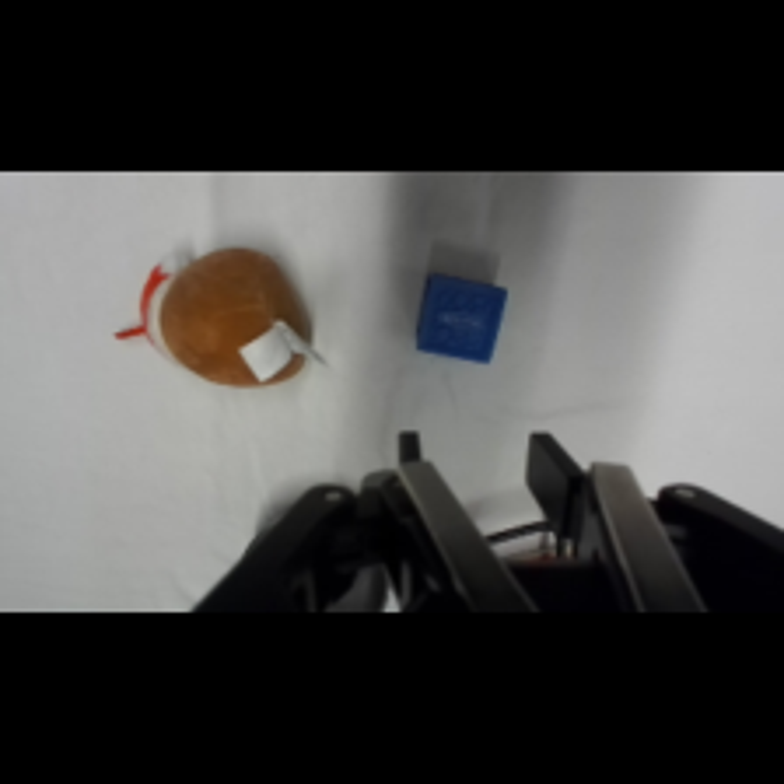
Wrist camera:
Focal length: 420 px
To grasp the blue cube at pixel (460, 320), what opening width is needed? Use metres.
0.058 m
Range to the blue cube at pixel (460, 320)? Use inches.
12.0 in
